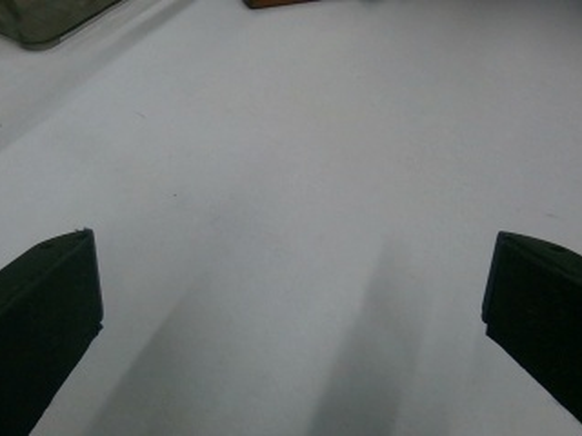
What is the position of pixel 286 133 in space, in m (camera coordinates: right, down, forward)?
(-0.002, -0.037, 0.174)

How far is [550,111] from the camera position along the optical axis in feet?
0.72

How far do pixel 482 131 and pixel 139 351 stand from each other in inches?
7.14

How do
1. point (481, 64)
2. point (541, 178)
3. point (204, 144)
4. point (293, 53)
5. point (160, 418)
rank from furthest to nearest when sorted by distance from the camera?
point (481, 64)
point (293, 53)
point (541, 178)
point (204, 144)
point (160, 418)

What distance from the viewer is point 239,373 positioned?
113 mm

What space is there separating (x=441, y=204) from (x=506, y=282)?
9.0 centimetres

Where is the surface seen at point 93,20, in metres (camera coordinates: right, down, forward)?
(-0.102, -0.102, 0.195)

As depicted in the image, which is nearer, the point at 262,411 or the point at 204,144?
the point at 262,411

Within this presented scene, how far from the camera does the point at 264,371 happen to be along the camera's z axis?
0.377 feet

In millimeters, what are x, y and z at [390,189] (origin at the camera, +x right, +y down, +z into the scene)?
(40, -12, 166)

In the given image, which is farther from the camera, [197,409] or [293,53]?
[293,53]

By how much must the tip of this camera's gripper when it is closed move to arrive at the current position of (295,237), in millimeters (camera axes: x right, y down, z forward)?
(2, -1, 30)

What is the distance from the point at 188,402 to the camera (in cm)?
10.6

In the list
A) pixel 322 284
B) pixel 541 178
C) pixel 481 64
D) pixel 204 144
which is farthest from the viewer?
pixel 481 64

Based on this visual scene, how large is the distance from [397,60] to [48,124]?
178 mm

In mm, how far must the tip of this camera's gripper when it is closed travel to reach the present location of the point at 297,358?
35

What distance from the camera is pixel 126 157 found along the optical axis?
150mm

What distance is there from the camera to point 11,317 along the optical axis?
5.5 cm

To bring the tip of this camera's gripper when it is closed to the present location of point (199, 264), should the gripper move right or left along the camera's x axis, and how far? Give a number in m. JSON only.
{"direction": "left", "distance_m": 0.030}

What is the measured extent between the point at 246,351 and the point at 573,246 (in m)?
0.14

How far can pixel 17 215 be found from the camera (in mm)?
127

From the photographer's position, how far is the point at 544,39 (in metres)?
0.27

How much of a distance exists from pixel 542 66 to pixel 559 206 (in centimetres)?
11.3

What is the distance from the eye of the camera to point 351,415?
0.371 ft

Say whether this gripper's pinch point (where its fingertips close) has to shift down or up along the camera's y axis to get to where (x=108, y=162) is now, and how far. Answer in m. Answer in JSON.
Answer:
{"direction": "up", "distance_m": 0.029}

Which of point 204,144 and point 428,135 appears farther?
point 428,135

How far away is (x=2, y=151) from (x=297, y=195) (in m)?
0.11
